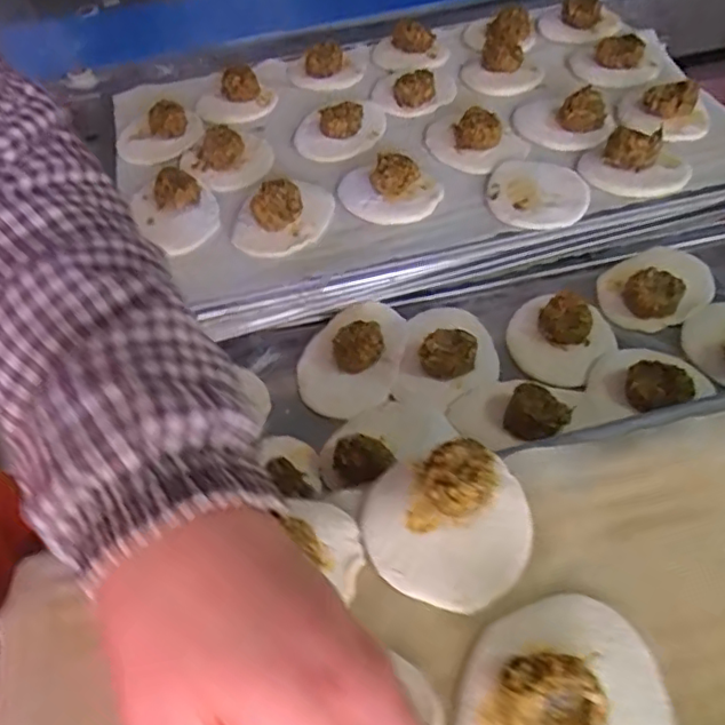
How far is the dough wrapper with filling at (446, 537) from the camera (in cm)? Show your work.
Endpoints: (455, 439), (455, 612)
Physical size: about 9.0 cm
Size in pixels = 612 - 439 = 173 px
Focal length: about 670 px
Depth = focal length * physical size / size in pixels = 670 * 9.0 / 173 = 34.9 cm
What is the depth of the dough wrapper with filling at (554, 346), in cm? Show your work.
Endpoints: (514, 312), (587, 376)
Physical size: about 7.7 cm
Size in pixels = sqrt((587 - 514)^2 + (376 - 312)^2) = 97 px
Depth = focal length * physical size / size in pixels = 670 * 7.7 / 97 = 53.2 cm
